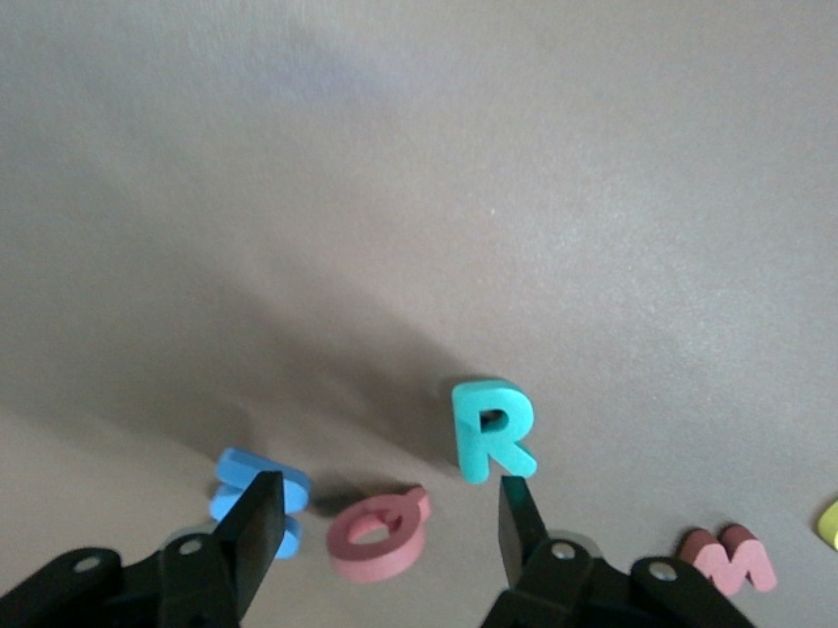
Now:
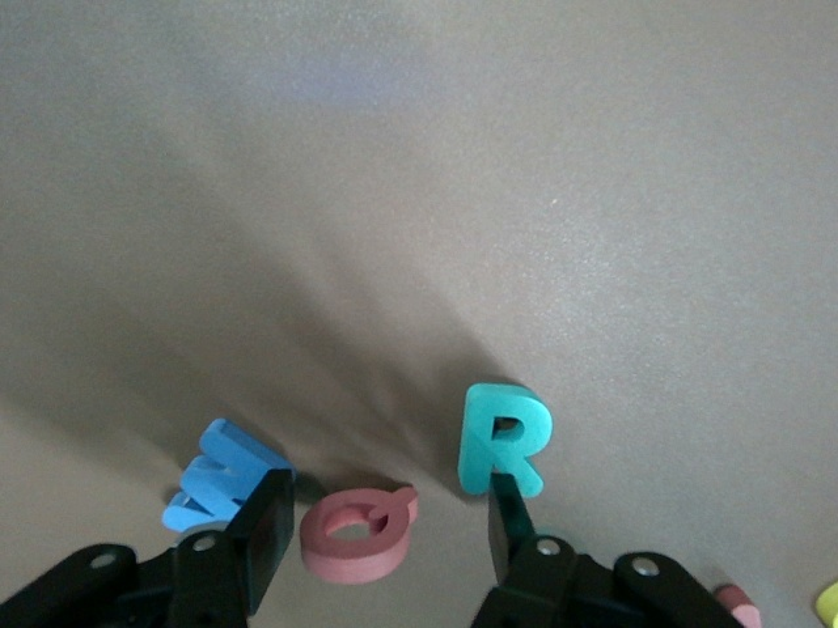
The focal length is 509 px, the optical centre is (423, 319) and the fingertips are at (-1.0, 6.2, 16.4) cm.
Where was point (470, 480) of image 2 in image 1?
[471, 471]
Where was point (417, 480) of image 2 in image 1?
[424, 480]
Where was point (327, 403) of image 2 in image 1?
[324, 414]
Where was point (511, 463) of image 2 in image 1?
[504, 450]
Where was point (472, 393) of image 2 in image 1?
[456, 393]
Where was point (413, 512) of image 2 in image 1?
[424, 508]
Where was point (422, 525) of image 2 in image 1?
[436, 519]
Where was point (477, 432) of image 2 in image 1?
[468, 427]
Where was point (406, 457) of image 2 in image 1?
[411, 459]
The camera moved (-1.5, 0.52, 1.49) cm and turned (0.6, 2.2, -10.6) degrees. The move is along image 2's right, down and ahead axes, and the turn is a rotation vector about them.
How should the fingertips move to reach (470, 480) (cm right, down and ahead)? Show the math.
Match in image 1: (471, 471)
Lens distortion: small
With the camera's turn undone = (471, 471) rotated by (-0.6, -2.2, 10.6) degrees = (422, 481)
Parallax in x = 422 − 470 = -48 px
Pixels from centre = 422 − 423 = -1 px
Depth = (focal length × move right − pixels from centre × move ahead) / parallax = (509 × (-1.5) − (-1) × 1.49) / (-48) = (-763.5 − (-1.49)) / (-48) = -762.01 / (-48) = 15.9 cm
Right of the camera = (x − centre x) × depth / focal length = (470 − 423) × 15.9 / 509 = 1.5 cm
Down from the camera = (y − centre y) × depth / focal length = (480 − 319) × 15.9 / 509 = 5.0 cm
From the fingertips = (right, down, depth) − fingertips = (1.5, 5.0, 15.9) − (-1.0, 6.2, 16.4) = (2.5, -1.2, -0.5) cm
Between the fingers? maybe
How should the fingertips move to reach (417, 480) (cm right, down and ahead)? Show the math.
Match in image 1: (424, 480)
Lens distortion: small
With the camera's turn undone = (424, 480) rotated by (-0.6, -2.2, 10.6) degrees = (374, 482)
Parallax in x = 374 − 417 = -43 px
Pixels from centre = 374 − 423 = -49 px
Depth = (focal length × move right − pixels from centre × move ahead) / parallax = (509 × (-1.5) − (-49) × 1.49) / (-43) = (-763.5 − (-73.01)) / (-43) = -690.49 / (-43) = 16.1 cm
Right of the camera = (x − centre x) × depth / focal length = (417 − 423) × 16.1 / 509 = -0.2 cm
Down from the camera = (y − centre y) × depth / focal length = (480 − 319) × 16.1 / 509 = 5.1 cm
From the fingertips = (right, down, depth) − fingertips = (-0.2, 5.1, 16.1) − (-1.0, 6.2, 16.4) = (0.8, -1.1, -0.3) cm
Between the fingers? maybe
